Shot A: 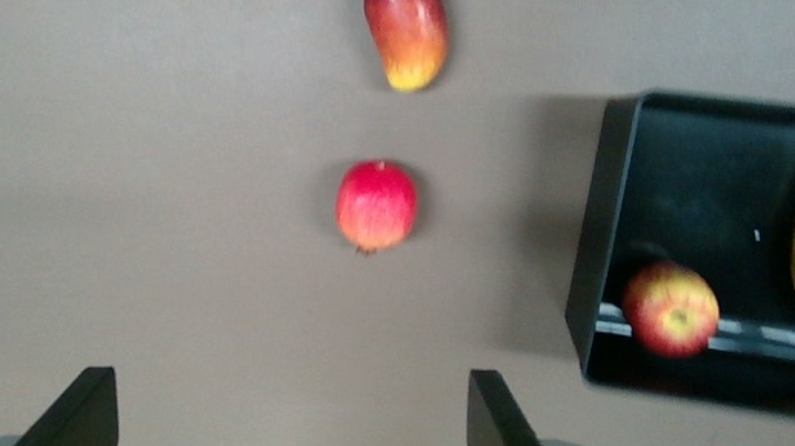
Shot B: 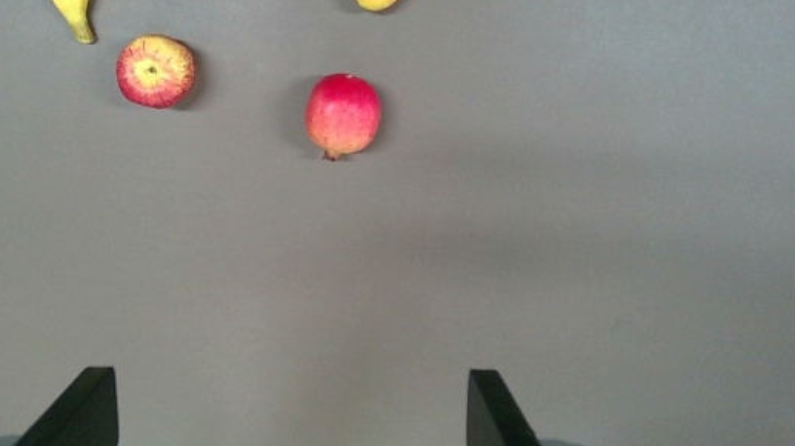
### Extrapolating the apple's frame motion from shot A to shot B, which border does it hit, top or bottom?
top

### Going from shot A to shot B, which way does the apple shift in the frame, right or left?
left

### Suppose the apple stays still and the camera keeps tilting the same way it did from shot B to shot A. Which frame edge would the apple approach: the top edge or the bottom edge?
the bottom edge

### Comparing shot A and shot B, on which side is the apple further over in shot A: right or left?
right

